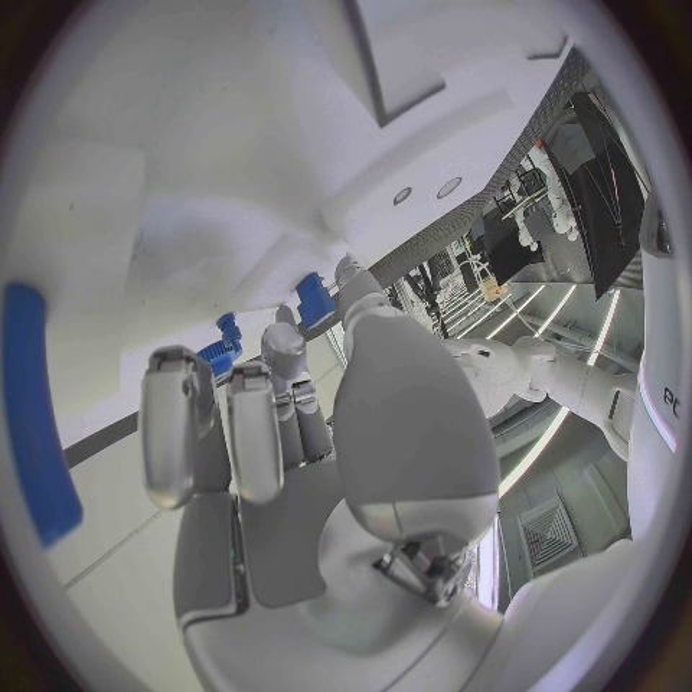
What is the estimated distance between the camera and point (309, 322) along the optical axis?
143 mm

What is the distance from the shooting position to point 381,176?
0.07 metres

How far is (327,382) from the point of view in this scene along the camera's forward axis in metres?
1.40

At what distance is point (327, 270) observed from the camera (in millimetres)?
149

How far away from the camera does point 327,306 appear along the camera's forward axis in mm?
140

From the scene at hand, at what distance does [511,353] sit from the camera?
24.9cm

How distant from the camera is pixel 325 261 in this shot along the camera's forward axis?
0.13 m

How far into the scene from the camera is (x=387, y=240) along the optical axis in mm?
163
